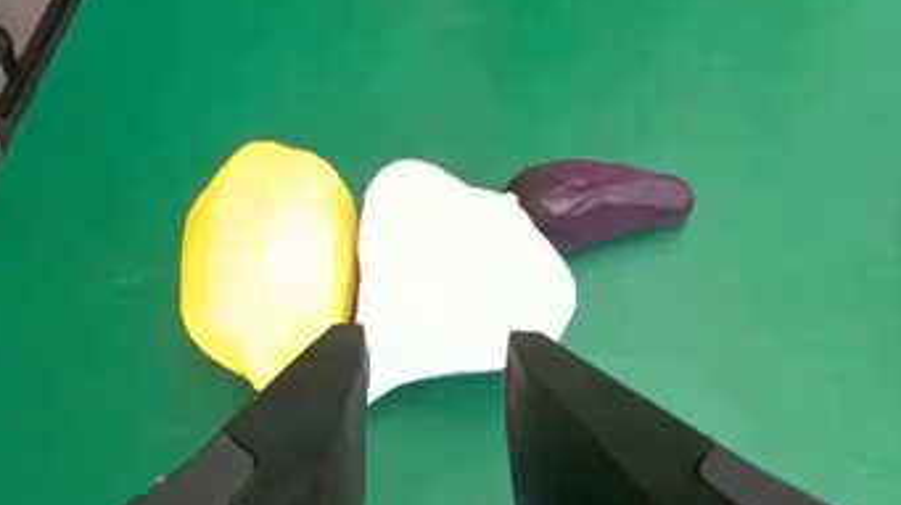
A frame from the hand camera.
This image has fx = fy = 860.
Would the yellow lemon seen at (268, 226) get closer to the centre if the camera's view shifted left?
Yes
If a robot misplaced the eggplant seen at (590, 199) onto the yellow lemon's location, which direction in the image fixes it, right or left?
Right
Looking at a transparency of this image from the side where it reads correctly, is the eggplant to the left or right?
Right
